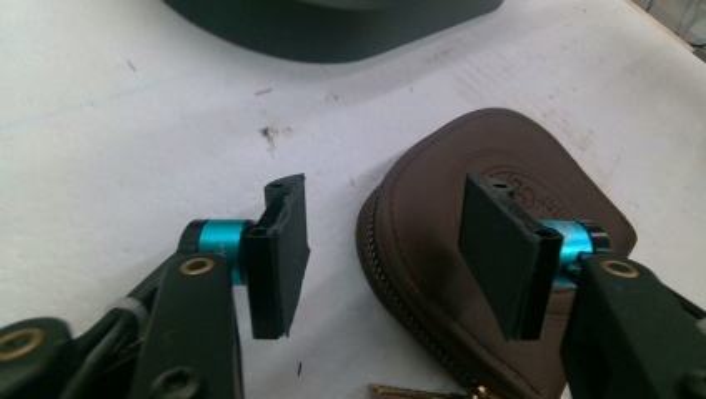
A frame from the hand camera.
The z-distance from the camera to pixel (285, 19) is 0.152 meters.
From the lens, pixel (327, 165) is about 0.147 meters away.
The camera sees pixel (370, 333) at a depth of 0.117 meters.
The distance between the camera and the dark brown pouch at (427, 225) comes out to 0.114 meters.
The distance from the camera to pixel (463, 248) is 0.112 meters.
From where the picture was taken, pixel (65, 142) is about 0.116 meters away.
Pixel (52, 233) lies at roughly 0.102 meters from the camera.
